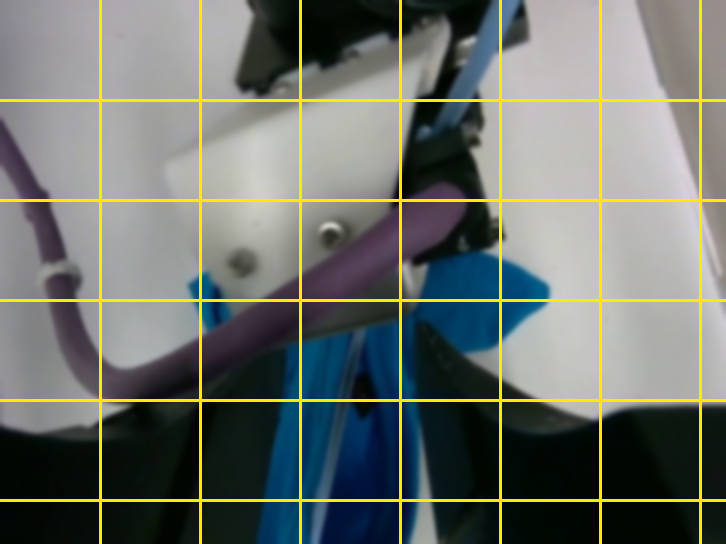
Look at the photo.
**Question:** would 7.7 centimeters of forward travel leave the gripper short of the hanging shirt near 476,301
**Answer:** Yes

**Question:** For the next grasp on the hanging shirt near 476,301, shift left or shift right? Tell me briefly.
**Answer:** Right!

